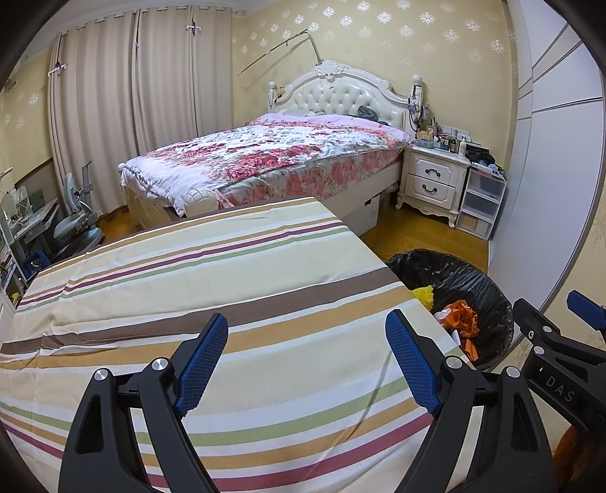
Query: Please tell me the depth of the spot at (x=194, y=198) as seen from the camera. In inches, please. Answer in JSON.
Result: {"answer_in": 20.2}
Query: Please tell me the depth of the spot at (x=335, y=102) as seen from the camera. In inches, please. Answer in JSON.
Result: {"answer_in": 79.8}
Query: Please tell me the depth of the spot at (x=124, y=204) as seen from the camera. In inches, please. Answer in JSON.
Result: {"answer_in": 82.8}
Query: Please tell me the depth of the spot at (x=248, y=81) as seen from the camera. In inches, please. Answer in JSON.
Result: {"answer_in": 101.0}
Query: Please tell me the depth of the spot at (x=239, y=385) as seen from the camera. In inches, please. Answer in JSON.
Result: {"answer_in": 6.7}
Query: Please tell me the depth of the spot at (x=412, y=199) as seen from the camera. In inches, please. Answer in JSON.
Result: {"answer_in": 67.5}
